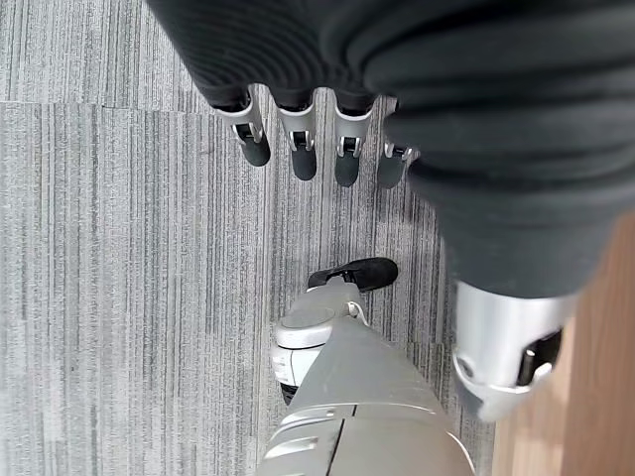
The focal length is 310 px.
What depth would a depth sensor at the camera report for the spot at (256, 340)?
Answer: It's about 62 centimeters away.
From where this photo was taken, how far away is the spot at (49, 53)?
Answer: 57 centimeters or so.
How far is the spot at (22, 66) from me, looking through this camera?
Answer: That's 57 centimeters.
Is the spot at (474, 460) at less than 100 centimeters from the camera?
Answer: yes
distance camera the spot at (171, 417)
Answer: Its depth is about 61 centimeters.
Between the spot at (444, 223) and the spot at (600, 320), which is nearer the lens?
Answer: I'd say the spot at (444, 223).
how far away is the spot at (22, 66) from the spot at (49, 53)
Answer: Around 6 centimeters.
